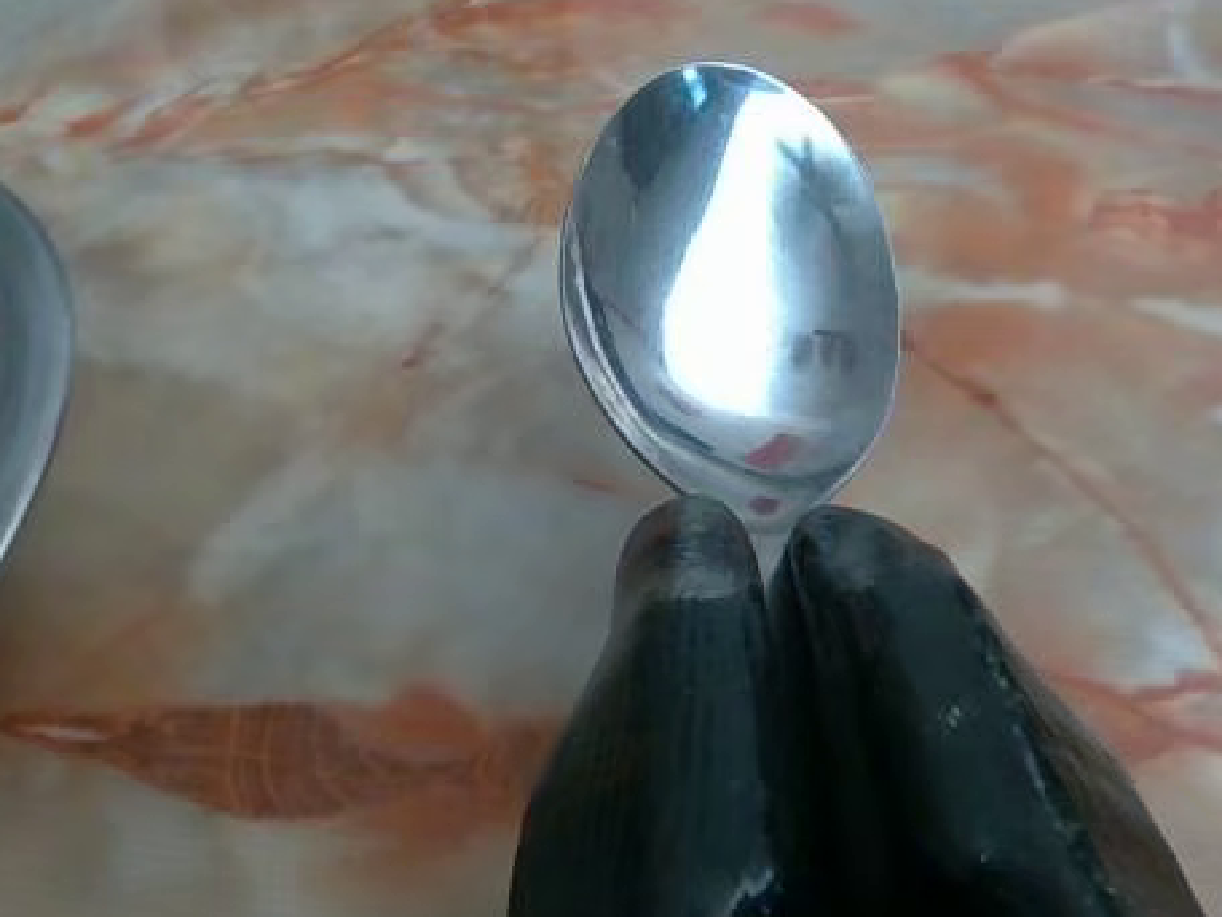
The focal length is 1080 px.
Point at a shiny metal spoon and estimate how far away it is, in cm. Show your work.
Position in the image: (727, 272)
Opposite edges: (606, 125), (864, 454)
Apparent size = √((864 - 606)² + (454 - 125)²) = 418 px
Real size ≈ 5.3 cm
Depth = focal length × real size / apparent size = 1080 × 5.3 / 418 = 13.7 cm
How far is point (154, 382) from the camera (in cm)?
16.6
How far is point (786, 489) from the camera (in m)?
0.13
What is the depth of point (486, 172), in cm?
20.5
